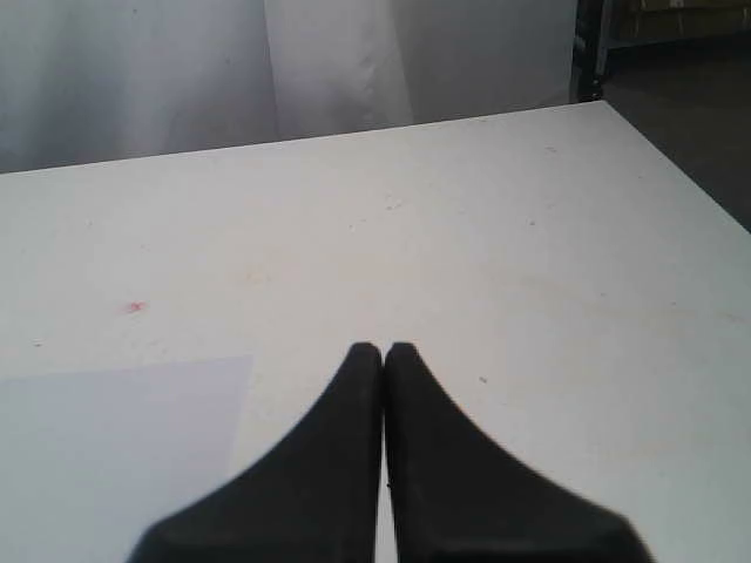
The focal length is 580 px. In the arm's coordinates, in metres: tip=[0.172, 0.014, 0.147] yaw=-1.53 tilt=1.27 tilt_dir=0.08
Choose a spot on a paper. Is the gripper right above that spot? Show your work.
Paper: pixel (112, 450)
Going straight down, the gripper lands: below the image
Gap right in the image: about -0.164 m
Gap up in the image: about 0.120 m
Image right, in the arm's axes = (cos(yaw), sin(yaw)) = (cos(-1.53), sin(-1.53)) = (0.041, -0.999)
Image up, in the arm's axes = (-sin(yaw), cos(yaw)) = (0.999, 0.041)
Move = gap right * image right + gap up * image up = -0.164 * (0.041, -0.999) + 0.120 * (0.999, 0.041) = (0.113, 0.169) m
Target = tip + move = (0.172, 0.014) + (0.113, 0.169) = (0.285, 0.183) m
Length of the move = sqrt(0.113^2 + 0.169^2) = 0.203 m
Lined up (within 0.02 m)? 0.203 >= 0.02, so no
